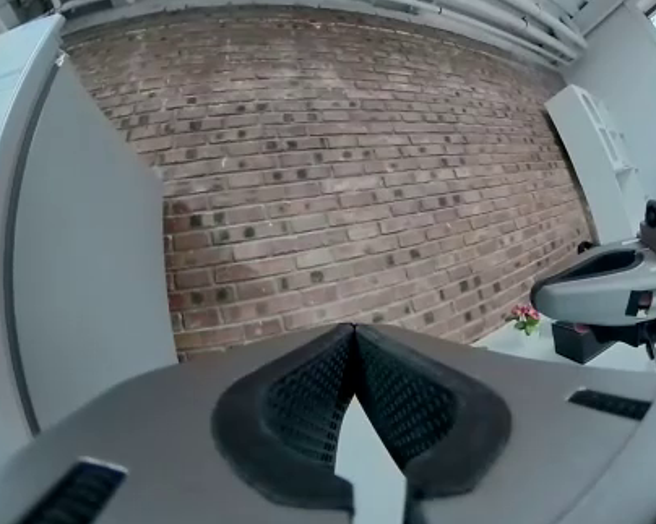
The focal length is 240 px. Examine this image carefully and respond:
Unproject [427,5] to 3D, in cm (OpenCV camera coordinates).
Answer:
(57.5, -152.9, 89.4)

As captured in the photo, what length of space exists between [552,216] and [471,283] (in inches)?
32.66

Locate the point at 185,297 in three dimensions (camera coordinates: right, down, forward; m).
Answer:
(-0.435, 0.122, 0.736)

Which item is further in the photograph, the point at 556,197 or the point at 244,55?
the point at 556,197

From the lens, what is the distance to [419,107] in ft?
3.166

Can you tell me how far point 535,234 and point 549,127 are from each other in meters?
1.047

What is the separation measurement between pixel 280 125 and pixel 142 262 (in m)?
0.647

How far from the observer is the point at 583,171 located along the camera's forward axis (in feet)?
3.601

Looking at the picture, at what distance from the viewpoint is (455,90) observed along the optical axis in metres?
1.037

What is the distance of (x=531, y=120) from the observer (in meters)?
1.178

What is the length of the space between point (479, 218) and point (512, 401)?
45.12 inches

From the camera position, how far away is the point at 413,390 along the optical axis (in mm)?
73

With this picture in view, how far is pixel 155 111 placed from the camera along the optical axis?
2.424ft

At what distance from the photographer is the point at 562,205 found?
114.5 cm

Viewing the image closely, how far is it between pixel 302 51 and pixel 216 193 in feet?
2.571

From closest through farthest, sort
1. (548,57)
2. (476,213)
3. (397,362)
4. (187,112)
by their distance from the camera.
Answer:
(397,362) < (187,112) < (476,213) < (548,57)

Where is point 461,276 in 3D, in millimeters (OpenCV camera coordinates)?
(538, 78, 925)

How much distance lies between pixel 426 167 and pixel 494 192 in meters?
0.416

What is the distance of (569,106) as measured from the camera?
1008 millimetres

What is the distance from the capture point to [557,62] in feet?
4.774

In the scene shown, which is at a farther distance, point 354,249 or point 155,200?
point 354,249

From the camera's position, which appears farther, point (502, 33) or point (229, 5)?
point (502, 33)

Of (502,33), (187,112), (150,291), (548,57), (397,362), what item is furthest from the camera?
(548,57)
